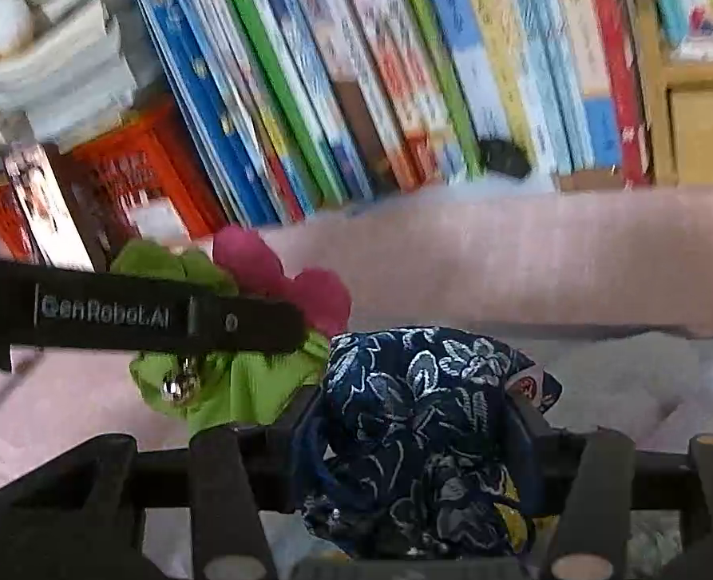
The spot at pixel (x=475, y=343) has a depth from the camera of 15.1 centimeters.
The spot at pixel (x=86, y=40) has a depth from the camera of 41.2 centimeters.
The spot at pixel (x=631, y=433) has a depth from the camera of 20.4 centimeters.
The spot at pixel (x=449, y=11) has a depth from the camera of 40.0 centimeters.
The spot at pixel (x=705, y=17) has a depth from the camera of 32.3 centimeters.
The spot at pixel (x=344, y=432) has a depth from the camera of 13.3 centimeters.
